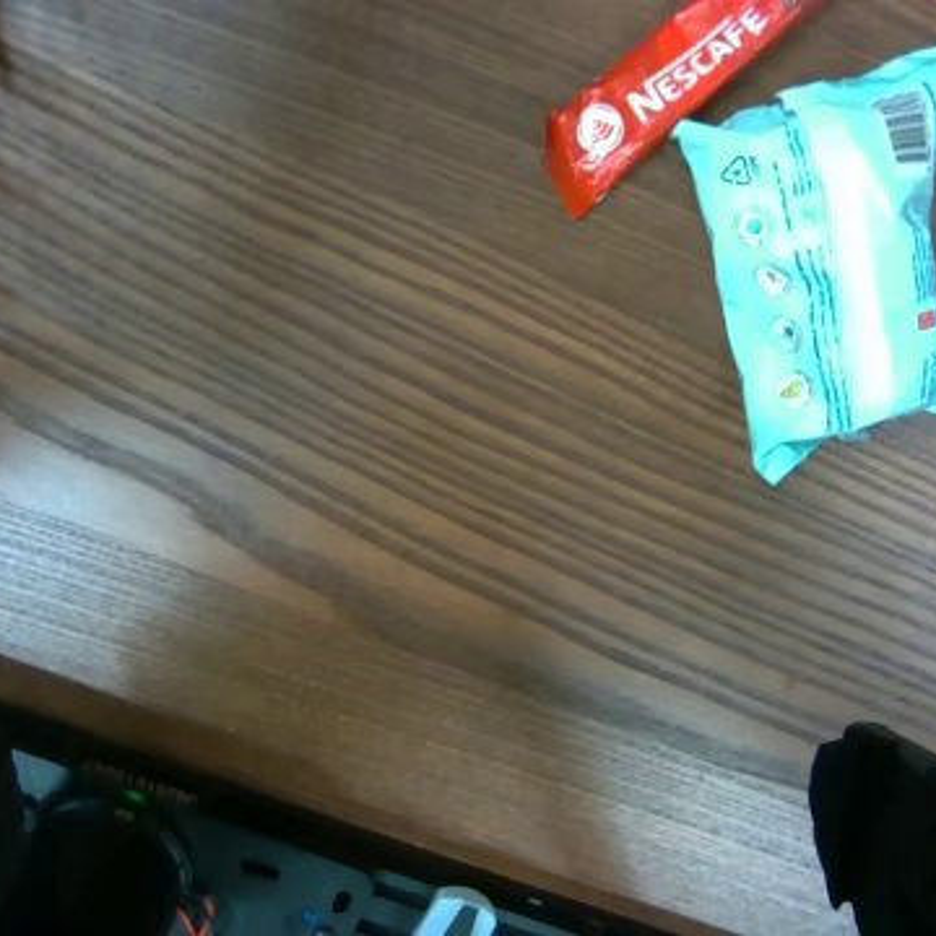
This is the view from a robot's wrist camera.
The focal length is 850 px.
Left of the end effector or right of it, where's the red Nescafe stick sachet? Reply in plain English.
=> right
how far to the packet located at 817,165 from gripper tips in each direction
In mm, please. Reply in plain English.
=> I'd say 114mm right, 44mm up and 190mm forward.
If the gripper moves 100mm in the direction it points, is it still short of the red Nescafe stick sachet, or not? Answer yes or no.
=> yes
